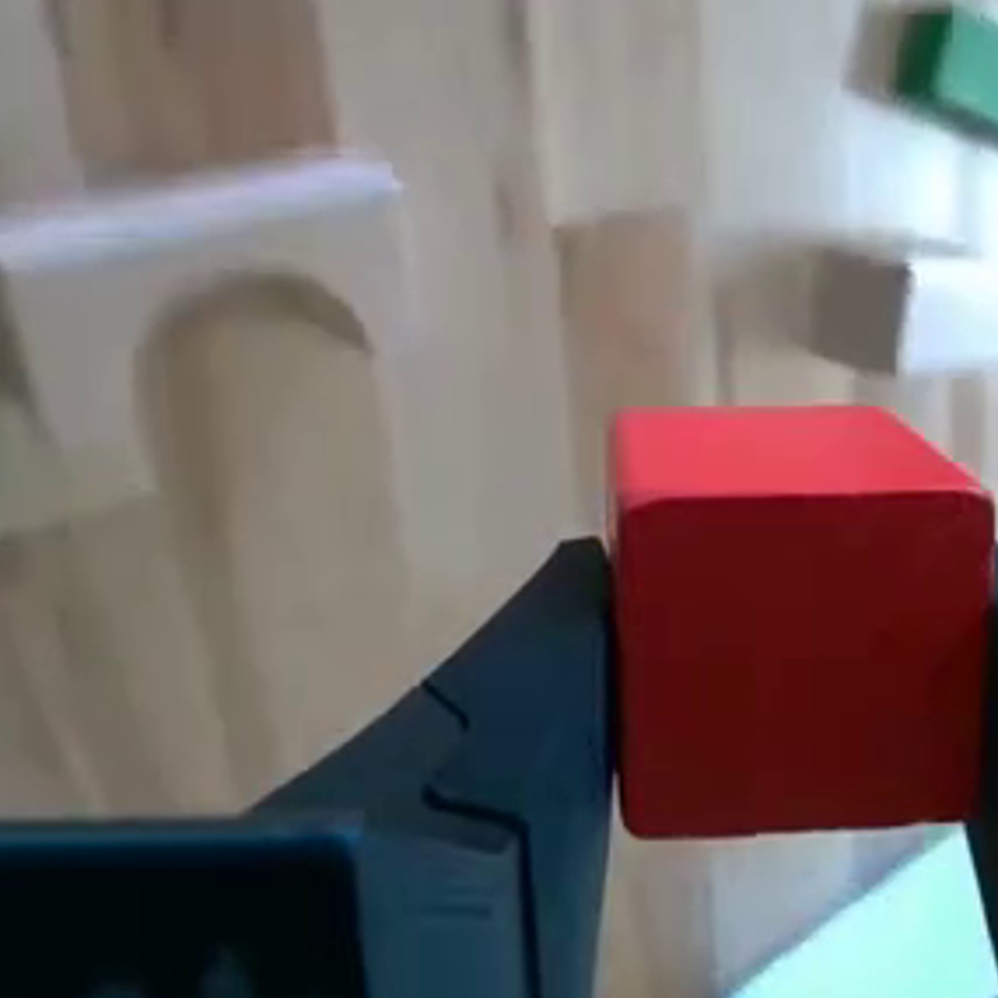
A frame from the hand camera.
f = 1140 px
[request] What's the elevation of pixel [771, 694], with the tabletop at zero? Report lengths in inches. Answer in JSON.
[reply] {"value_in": 5.9}
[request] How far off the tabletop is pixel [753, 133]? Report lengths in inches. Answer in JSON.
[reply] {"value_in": 0.0}
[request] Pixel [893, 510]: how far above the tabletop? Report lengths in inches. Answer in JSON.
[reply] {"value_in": 6.1}
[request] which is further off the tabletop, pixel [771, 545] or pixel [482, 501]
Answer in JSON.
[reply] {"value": "pixel [771, 545]"}
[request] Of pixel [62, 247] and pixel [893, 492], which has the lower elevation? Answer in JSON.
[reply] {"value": "pixel [62, 247]"}
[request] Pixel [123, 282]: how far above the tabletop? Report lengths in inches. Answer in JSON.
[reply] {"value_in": 1.1}
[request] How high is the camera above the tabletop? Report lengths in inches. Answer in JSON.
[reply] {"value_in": 8.1}
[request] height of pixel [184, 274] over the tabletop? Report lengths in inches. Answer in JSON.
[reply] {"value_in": 1.1}
